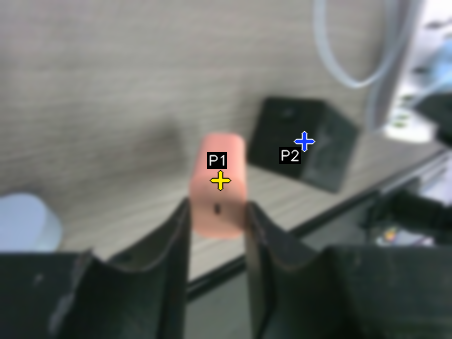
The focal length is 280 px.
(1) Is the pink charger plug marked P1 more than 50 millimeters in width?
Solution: No
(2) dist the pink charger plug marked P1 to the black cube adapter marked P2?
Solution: About 89 millimeters
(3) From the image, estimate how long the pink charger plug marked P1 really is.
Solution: About 59 millimeters
